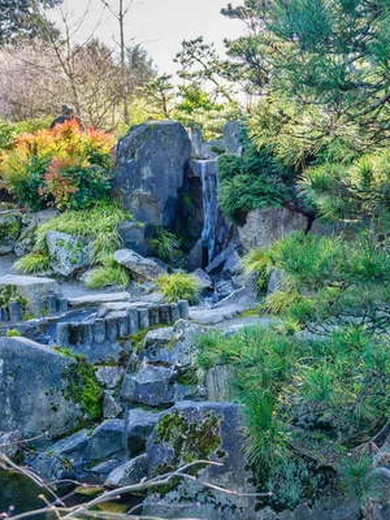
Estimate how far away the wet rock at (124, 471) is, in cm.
480.9
